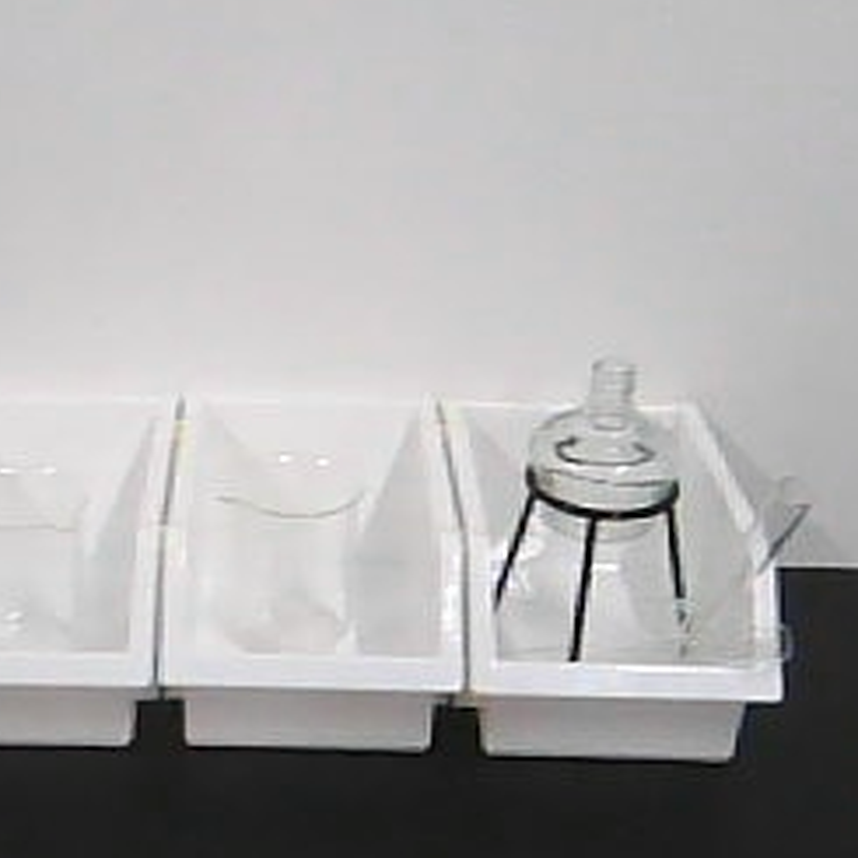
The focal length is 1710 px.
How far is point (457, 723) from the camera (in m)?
0.90
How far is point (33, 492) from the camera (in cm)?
107.1
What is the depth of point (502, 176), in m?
0.99
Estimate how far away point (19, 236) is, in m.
1.03
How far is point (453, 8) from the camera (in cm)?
96.0
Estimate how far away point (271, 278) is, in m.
1.03
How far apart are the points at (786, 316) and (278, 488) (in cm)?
32.1
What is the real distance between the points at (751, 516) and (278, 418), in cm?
28.8
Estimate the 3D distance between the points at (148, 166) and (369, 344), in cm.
17.2
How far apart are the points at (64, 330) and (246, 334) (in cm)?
11.1
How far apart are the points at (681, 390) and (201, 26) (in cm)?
36.0
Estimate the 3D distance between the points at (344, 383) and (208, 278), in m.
0.11
